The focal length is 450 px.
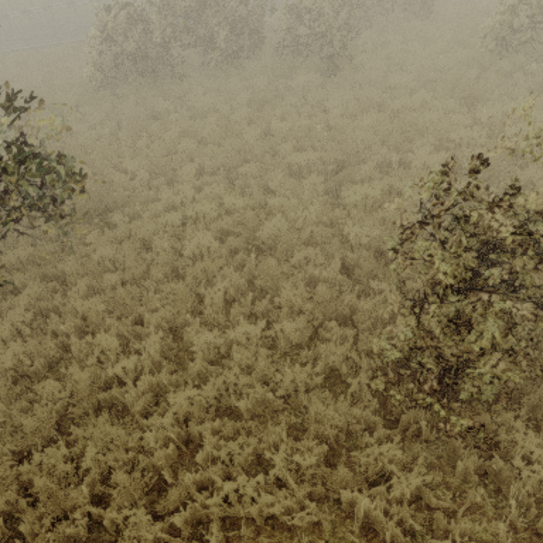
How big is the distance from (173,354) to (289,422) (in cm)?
212

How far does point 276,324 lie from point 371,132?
589cm

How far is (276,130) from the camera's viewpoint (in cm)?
1085

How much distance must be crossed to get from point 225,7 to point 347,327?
44.1 feet

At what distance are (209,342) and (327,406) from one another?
193cm

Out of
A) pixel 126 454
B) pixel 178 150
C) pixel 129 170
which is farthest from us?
pixel 178 150

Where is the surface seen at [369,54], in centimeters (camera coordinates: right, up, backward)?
(285, 658, -1517)

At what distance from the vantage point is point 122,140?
13.0m

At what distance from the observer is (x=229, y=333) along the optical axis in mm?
6149

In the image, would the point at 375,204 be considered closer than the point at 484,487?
No

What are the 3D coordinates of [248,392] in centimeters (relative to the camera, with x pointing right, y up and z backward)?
(-33, -159, -580)

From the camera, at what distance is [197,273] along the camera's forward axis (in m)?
7.36

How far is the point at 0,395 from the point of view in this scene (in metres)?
5.86

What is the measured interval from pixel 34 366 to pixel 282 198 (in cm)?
528

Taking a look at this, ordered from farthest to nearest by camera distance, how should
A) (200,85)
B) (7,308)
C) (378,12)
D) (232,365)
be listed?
(378,12) > (200,85) > (7,308) > (232,365)

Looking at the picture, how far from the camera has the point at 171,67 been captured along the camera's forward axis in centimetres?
1645

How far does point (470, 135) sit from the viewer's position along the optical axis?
974cm

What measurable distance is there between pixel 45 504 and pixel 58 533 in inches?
17.1

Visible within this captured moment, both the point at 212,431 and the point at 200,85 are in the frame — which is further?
the point at 200,85

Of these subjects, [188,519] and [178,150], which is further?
[178,150]

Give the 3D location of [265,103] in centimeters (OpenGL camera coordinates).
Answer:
(-29, 464, -1327)

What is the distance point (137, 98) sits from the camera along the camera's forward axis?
1599 centimetres

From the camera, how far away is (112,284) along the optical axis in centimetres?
778
